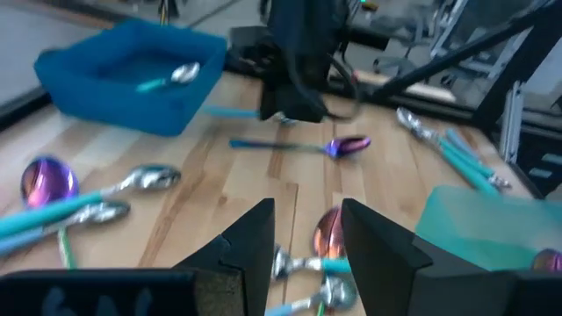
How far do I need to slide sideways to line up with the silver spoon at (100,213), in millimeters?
185 mm to the left
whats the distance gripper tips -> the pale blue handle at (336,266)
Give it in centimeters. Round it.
18 cm
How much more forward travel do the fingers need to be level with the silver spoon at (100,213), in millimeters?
138 mm
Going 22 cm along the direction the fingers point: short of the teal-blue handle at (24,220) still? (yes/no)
No
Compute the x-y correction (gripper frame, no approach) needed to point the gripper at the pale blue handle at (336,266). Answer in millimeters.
39 mm to the right, 128 mm down
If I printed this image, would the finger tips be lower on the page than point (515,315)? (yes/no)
No
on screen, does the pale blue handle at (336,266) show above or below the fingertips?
Below
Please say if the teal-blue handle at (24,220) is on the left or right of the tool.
Left
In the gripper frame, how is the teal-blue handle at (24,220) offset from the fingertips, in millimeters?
234 mm to the left, 76 mm down, 113 mm forward
